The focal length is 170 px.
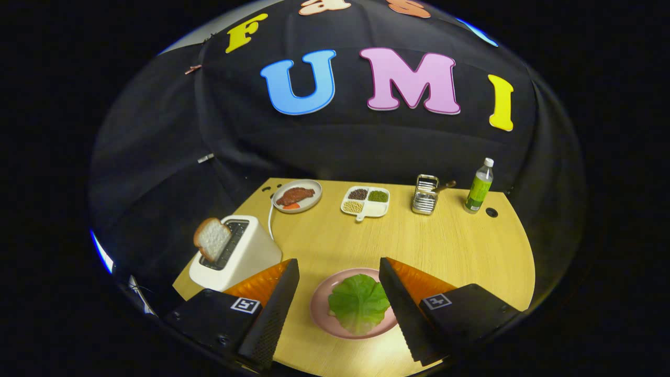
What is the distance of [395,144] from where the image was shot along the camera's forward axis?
602 mm

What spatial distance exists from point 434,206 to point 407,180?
0.244 metres

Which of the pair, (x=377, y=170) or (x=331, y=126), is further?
(x=377, y=170)

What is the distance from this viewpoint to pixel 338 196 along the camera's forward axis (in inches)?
25.01

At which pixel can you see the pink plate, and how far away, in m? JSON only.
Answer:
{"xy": [320, 303], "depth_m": 0.289}

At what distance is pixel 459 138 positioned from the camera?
19.90 inches

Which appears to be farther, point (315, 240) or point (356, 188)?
point (356, 188)

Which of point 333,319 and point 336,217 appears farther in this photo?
point 336,217

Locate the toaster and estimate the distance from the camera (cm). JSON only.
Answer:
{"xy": [246, 256], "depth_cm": 27.3}

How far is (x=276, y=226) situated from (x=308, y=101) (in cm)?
53.5

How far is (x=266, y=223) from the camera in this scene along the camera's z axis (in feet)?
1.800

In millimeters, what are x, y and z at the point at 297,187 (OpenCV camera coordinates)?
(-179, -37, 709)

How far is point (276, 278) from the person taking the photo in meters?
0.107

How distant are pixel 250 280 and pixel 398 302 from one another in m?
0.106

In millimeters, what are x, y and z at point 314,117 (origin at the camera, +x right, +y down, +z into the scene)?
(-100, -347, 599)

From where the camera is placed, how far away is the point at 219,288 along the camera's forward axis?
0.184 metres

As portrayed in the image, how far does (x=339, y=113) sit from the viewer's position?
567 millimetres

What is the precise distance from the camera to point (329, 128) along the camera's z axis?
2.030 ft

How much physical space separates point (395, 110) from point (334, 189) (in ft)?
1.369
